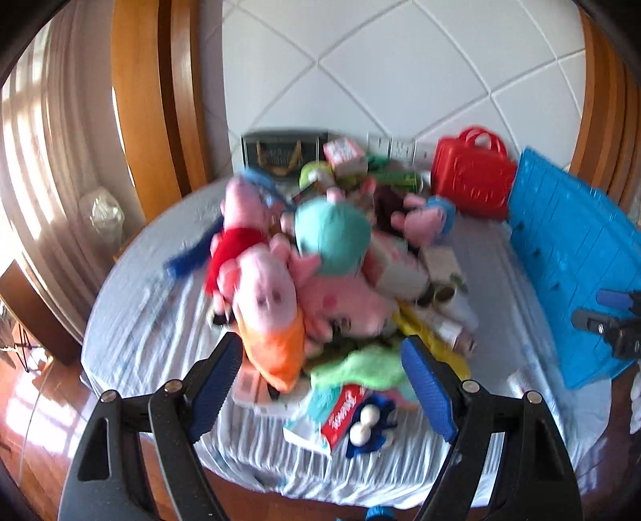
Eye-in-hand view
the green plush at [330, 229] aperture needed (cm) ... 10.8
